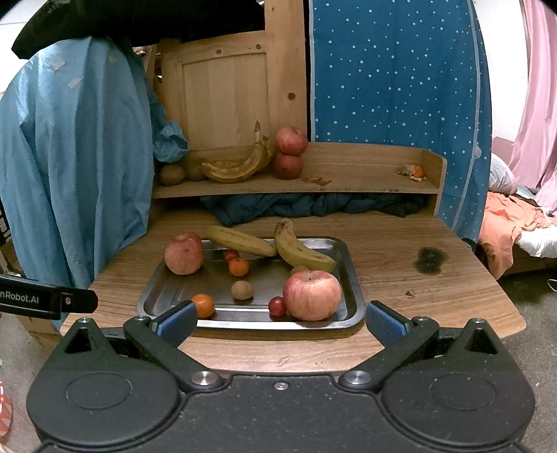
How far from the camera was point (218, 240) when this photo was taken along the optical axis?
1.312 feet

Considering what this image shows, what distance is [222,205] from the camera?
1.760ft

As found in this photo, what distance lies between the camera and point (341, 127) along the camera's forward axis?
55.1 centimetres

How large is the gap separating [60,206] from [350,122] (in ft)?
2.023

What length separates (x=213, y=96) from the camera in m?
0.533

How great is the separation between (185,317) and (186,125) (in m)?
0.591

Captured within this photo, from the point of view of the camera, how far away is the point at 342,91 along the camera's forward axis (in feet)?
1.653

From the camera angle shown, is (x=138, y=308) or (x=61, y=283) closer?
(x=138, y=308)

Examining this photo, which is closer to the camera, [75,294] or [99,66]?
[75,294]

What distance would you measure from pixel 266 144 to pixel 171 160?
8.73 inches

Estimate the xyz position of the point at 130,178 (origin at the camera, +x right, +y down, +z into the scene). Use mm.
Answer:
(-320, -132, 467)

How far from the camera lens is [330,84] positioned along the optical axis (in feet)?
1.637

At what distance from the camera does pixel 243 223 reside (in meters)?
0.530

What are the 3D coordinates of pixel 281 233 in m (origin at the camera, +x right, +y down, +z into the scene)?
(-0.001, -0.013, 0.416)

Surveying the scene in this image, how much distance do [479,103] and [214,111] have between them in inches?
26.00

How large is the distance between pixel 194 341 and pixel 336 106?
54.2 centimetres

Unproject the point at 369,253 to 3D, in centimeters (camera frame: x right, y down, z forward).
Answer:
(14.9, 2.0, 42.7)

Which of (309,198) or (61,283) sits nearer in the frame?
(61,283)

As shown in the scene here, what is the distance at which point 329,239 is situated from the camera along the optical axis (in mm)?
441

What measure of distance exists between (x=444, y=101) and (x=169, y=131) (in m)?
0.651

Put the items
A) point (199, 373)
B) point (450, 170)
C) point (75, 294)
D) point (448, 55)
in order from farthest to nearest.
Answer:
point (450, 170) → point (448, 55) → point (75, 294) → point (199, 373)

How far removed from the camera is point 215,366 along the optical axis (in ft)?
0.828

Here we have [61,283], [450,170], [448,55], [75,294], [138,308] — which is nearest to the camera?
[75,294]
